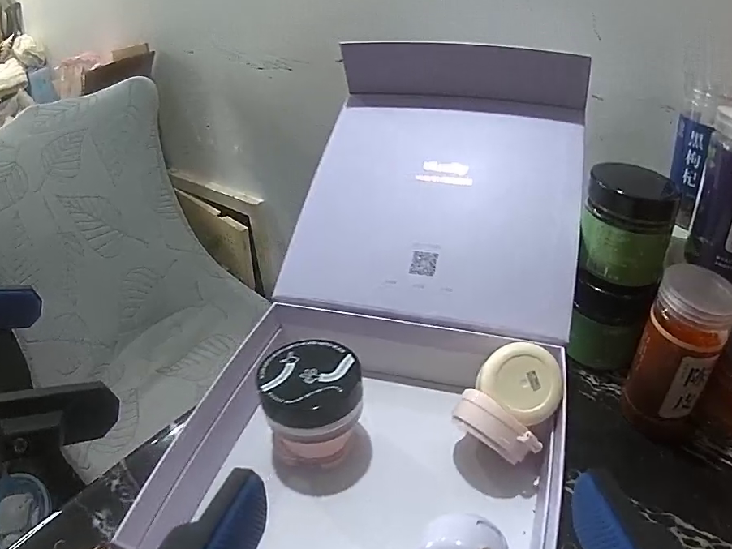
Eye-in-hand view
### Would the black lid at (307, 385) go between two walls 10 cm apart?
Yep

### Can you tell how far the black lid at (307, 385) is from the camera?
30.0 cm

